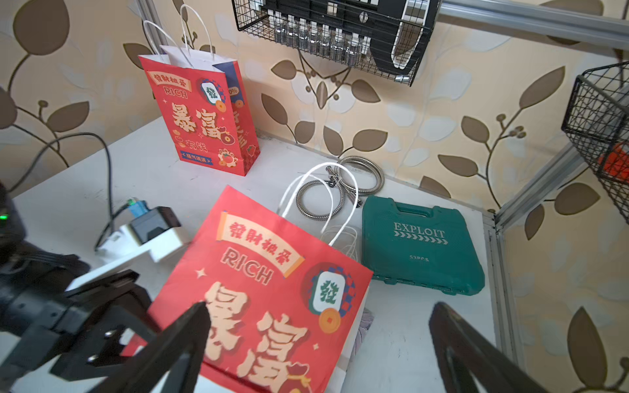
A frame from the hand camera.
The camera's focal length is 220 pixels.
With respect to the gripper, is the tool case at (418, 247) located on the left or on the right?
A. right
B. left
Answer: A.
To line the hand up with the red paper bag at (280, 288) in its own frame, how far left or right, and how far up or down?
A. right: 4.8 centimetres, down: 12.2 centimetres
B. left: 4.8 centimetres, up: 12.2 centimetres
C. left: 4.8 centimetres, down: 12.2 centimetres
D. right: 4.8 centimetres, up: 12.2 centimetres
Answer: C.
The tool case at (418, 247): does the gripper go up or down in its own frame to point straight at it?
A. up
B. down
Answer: B.
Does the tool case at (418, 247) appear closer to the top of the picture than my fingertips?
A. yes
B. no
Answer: A.
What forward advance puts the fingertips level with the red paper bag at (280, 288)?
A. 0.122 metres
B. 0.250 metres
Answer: A.
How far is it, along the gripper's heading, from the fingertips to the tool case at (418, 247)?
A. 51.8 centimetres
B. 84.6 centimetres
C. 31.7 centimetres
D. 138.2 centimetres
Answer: C.
